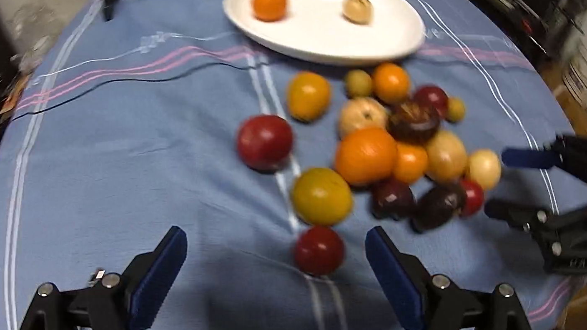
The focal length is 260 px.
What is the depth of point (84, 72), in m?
0.26
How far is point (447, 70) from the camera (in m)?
0.25
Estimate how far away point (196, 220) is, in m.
0.17
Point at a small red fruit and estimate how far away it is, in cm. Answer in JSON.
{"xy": [319, 250], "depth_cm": 14.1}
